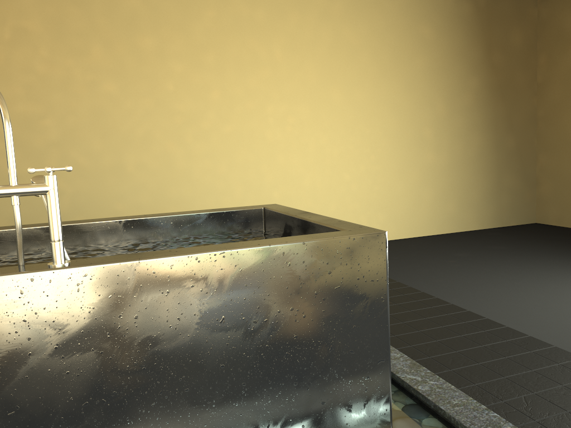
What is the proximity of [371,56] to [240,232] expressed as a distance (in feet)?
11.3

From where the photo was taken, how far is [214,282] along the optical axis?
4.40 ft

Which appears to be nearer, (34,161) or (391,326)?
(391,326)

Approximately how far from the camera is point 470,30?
5.55 metres

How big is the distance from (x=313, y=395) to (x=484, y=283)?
8.17ft

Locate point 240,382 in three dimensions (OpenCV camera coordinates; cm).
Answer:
(-13, 49, 139)

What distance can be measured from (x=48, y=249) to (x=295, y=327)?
123 cm

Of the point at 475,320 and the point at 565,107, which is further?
the point at 565,107

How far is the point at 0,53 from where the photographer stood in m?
4.03

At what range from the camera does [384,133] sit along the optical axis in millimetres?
5292

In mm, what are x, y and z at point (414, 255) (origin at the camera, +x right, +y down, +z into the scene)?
(1203, 457, 4609)

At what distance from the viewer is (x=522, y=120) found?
19.4 feet

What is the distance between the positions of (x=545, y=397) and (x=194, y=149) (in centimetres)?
351

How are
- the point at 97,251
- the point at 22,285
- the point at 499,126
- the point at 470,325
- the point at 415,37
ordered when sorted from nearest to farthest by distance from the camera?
the point at 22,285, the point at 97,251, the point at 470,325, the point at 415,37, the point at 499,126

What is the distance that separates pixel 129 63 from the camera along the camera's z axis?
4371 millimetres

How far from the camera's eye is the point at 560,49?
5604 mm

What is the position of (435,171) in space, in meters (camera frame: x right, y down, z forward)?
(1.69, -0.39, 5.56)

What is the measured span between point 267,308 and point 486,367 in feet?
4.39

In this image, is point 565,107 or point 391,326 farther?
point 565,107

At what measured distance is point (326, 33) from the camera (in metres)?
4.97

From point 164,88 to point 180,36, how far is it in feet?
1.64

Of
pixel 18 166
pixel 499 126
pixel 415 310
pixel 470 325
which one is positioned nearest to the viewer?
pixel 470 325

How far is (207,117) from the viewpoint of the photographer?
4.64 meters
